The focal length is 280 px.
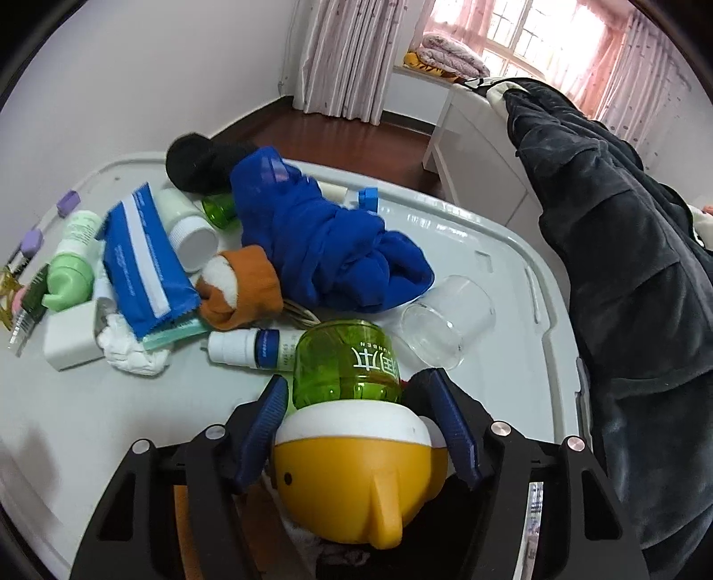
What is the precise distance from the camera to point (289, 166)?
6.23 inches

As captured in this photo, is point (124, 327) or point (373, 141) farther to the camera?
point (373, 141)

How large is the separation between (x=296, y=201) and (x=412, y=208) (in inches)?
6.13

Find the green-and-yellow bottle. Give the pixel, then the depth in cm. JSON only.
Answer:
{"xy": [352, 402], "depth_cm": 8.3}

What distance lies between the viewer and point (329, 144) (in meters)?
1.209

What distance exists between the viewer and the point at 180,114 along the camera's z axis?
24.07 inches

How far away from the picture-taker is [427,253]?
23.3 cm

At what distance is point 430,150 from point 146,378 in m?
1.368

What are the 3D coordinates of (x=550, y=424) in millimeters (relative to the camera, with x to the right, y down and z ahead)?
(147, 88, 159)

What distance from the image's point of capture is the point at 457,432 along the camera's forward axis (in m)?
0.076

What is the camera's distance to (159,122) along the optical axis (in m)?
0.535

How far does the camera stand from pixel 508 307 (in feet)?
0.715

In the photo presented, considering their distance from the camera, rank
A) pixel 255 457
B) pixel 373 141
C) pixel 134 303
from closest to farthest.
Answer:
pixel 255 457 < pixel 134 303 < pixel 373 141

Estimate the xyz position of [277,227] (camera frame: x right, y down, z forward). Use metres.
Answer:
(-0.047, -0.047, 0.148)

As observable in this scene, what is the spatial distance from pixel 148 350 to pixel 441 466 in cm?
15.3

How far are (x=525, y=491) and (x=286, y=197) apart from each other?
0.576 ft

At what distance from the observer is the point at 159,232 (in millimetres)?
135

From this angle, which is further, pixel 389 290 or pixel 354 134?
pixel 354 134
